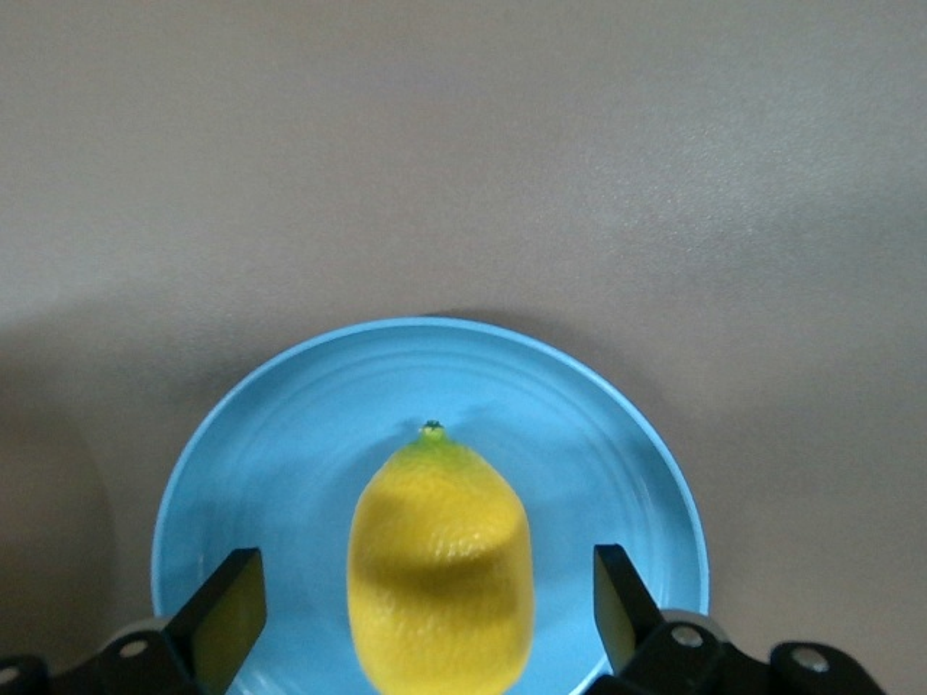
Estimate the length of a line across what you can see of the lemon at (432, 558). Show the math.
Actual span ≈ 5.6 cm
Opposite edges: (348, 558), (532, 558)
Apparent span = 532 − 348 = 184 px
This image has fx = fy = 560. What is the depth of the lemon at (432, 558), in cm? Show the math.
Depth = focal length × actual span / apparent span = 560 × 5.6 / 184 = 17.0 cm
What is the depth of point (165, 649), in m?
0.103
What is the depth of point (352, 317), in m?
0.214
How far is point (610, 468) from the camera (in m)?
0.202
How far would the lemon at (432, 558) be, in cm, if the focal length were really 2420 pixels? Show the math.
Depth = focal length × actual span / apparent span = 2420 × 5.6 / 184 = 73.7 cm
